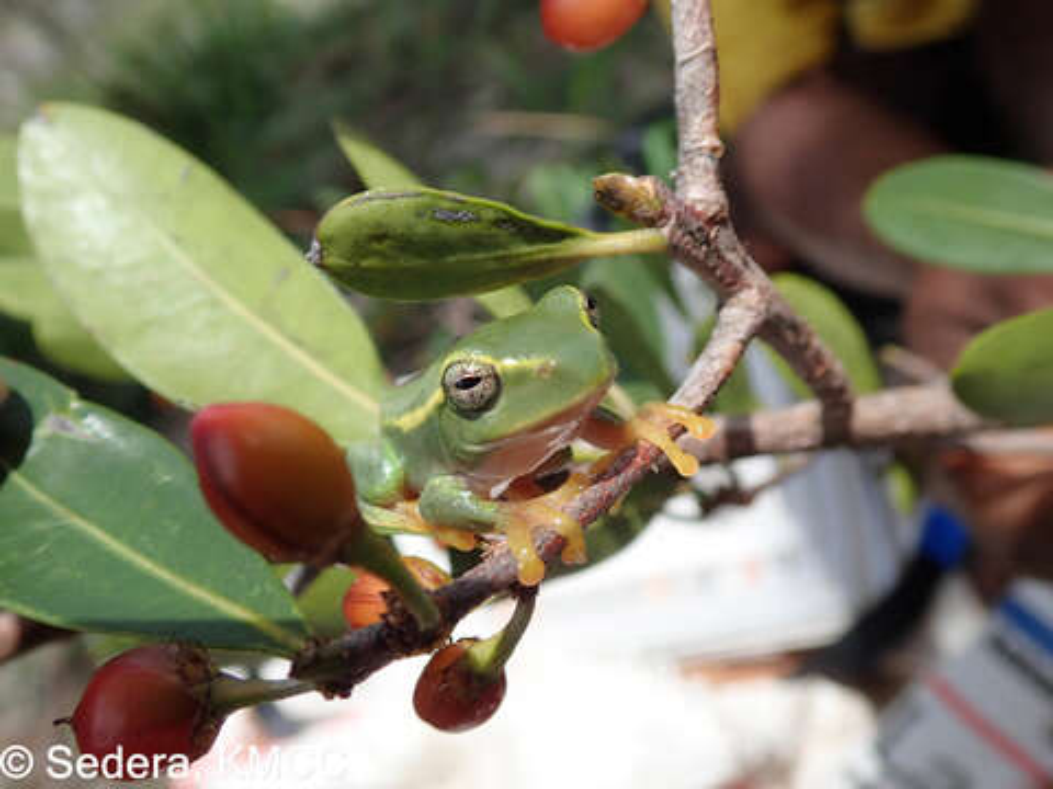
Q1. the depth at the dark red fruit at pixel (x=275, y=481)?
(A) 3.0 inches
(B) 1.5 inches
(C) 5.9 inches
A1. (A)

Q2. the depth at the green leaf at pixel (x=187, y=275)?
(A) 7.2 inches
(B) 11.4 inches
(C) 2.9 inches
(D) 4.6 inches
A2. (D)

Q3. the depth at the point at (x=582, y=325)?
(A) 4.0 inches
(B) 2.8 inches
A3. (A)

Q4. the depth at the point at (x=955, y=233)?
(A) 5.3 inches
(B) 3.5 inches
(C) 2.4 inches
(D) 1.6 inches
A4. (A)

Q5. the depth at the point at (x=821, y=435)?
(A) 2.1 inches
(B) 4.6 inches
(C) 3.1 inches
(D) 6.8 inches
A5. (B)

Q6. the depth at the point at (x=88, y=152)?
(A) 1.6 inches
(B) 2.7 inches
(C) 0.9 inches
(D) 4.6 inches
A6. (D)

